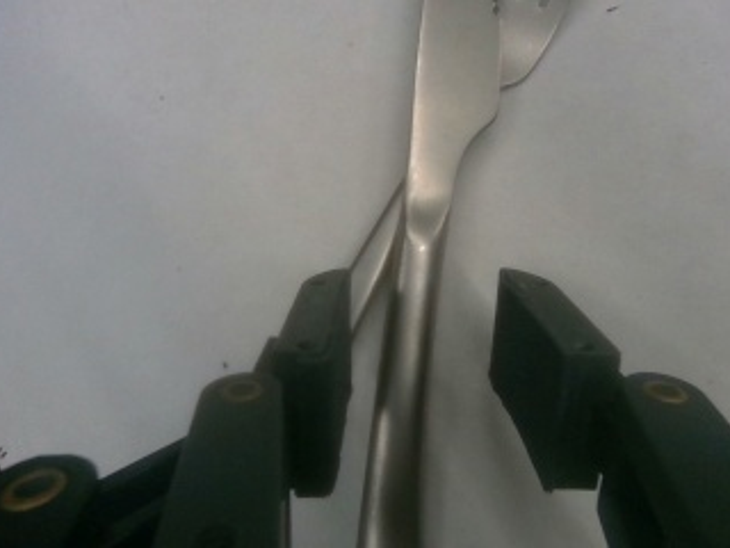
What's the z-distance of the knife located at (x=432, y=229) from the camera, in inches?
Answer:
~4.6 in
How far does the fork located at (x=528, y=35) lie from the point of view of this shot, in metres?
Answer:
~0.125 m
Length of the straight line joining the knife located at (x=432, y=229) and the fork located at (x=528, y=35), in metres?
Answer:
~0.057 m
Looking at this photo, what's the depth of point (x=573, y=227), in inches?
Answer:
~4.7 in
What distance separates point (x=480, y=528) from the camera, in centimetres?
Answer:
~11.2 cm
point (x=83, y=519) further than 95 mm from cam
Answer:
No
